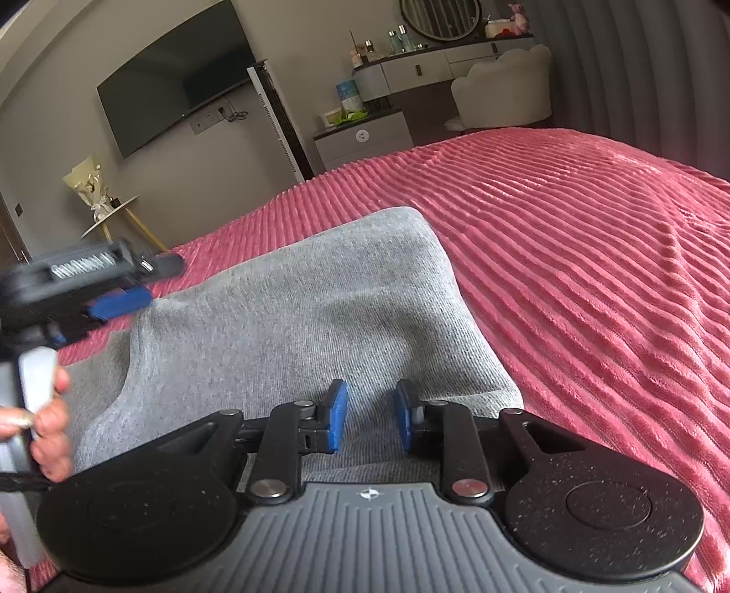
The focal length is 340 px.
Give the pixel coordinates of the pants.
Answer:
(297, 315)

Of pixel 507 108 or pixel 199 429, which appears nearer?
pixel 199 429

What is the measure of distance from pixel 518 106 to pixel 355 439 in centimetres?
144.0

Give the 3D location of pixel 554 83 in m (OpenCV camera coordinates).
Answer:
(0.803, -1.028, 1.131)

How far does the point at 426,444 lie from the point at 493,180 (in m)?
0.343

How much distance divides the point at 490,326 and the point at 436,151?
0.429 m

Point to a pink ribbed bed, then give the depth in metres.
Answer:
(593, 274), 0.190 metres

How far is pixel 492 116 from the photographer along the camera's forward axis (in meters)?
1.164

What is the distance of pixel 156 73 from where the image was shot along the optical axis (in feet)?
4.118

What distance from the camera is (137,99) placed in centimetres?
130.6

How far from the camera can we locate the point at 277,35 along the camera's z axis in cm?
128.9

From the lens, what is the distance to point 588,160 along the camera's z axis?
0.334 m

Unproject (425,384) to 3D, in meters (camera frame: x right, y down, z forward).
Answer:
(0.020, 0.029, 0.136)

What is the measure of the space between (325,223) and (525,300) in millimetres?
293

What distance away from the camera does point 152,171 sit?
1614 millimetres

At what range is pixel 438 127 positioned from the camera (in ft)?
4.595

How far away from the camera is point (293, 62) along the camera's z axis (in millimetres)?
1384

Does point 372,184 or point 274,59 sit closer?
point 372,184

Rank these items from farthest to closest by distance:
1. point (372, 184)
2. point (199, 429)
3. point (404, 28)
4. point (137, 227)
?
point (137, 227) > point (404, 28) > point (372, 184) > point (199, 429)
